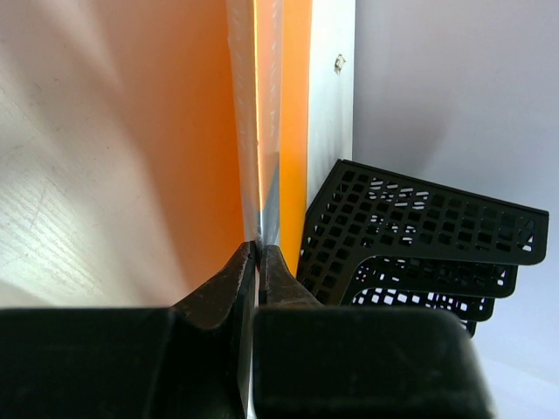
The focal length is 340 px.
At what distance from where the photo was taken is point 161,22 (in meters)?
0.168

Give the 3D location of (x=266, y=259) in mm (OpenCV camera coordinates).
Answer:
(-2, 16, 118)

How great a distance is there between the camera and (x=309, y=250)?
0.431 m

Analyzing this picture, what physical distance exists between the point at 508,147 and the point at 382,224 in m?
0.204

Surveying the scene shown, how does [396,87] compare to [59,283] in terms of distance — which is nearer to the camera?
[59,283]

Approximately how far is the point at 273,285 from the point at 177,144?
0.139 meters

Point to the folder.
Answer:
(281, 105)

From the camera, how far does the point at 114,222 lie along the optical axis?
0.595 ft

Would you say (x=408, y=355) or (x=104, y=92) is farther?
(x=104, y=92)

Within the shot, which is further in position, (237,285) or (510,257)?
(510,257)

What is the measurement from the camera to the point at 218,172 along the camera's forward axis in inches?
9.90

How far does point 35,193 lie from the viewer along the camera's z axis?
0.140 metres

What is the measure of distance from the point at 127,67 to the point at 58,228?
0.081 m

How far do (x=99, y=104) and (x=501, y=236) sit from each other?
447 millimetres

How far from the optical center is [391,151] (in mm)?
562

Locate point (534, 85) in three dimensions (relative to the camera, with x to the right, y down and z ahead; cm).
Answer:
(29.4, -14.3, 38.1)

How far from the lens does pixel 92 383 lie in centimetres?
3.0

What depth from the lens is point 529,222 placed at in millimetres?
418
